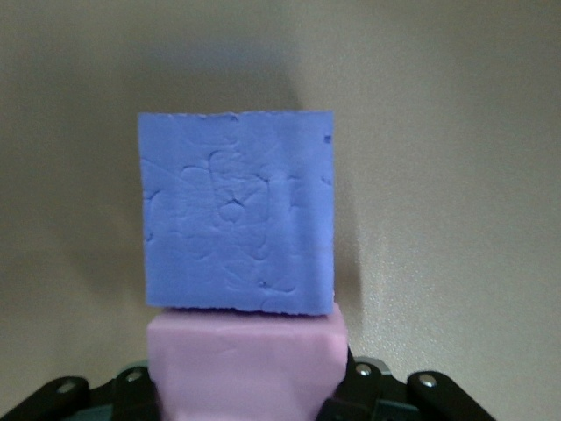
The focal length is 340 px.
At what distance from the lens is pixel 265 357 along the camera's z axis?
0.341 ft

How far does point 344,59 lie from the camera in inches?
6.23

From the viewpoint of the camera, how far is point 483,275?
161mm

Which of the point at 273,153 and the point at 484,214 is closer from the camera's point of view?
the point at 273,153

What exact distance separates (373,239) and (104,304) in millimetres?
135

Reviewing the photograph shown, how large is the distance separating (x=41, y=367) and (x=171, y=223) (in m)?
0.13

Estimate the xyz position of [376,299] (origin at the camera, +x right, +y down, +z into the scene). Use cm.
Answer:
(4.5, 4.2, 16.3)

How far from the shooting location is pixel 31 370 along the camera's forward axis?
0.17m

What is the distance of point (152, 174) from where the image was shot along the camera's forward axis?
10.1cm

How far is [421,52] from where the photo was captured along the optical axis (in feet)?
0.52

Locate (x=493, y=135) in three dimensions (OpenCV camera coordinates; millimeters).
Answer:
(99, -36, 158)

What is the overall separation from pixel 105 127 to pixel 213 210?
0.10m

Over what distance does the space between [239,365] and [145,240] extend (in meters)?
0.05

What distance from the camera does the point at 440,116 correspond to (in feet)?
0.52

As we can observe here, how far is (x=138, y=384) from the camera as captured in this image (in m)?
0.11

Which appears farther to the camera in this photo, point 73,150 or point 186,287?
point 73,150
